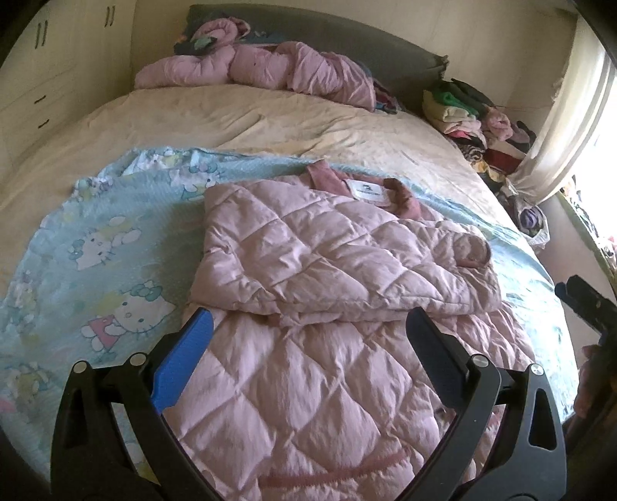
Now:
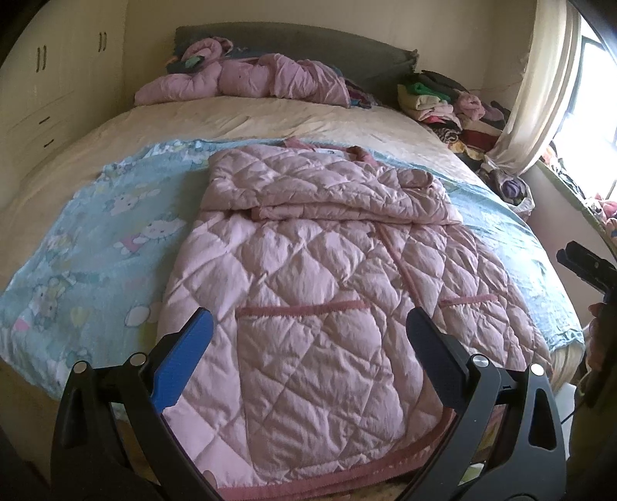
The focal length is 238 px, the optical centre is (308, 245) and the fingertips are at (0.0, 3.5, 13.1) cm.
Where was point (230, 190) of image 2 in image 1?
[235, 283]
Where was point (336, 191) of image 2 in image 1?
[393, 298]
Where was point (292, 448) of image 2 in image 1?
out of view
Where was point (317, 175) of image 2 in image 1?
[367, 262]
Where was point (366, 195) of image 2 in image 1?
[426, 298]
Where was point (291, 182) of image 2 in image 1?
[331, 280]
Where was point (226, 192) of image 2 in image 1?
[230, 287]
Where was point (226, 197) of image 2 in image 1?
[230, 296]
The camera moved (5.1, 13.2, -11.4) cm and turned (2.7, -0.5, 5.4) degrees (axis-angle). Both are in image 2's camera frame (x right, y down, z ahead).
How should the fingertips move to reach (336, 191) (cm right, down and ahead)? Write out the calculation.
Match in image 1: (393, 298)
Lens distortion: small
Without the rotation = (393, 298) rotated by (-2.7, 0.5, -5.4) degrees = (402, 302)
Disparity in y = 302 - 191 = 111 px
Pixels from centre = 302 - 245 = 57 px
Depth = (focal length × move down - pixels from centre × move ahead) / disparity = (238 × 13.2 - 57 × (-11.4)) / 111 = (3141.6 - (-649.8)) / 111 = 3791.4 / 111 = 34.2 cm
Right of the camera ≈ 4.1 cm
Down from the camera ≈ -8.0 cm
Offset = (right, down, depth) - fingertips = (4.1, -8.0, 34.2) - (0.0, 3.5, 13.1) = (4.1, -11.5, 21.1) cm
Between the fingers? no
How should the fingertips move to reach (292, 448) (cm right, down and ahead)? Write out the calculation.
Match in image 1: out of view, so can't triangulate
Depth ≈ 14.0 cm
Right of the camera ≈ -1.3 cm
Down from the camera ≈ 16.4 cm
Offset = (right, down, depth) - fingertips = (-1.3, 16.4, 14.0) - (0.0, 3.5, 13.1) = (-1.3, 12.9, 0.9) cm
Between the fingers? no
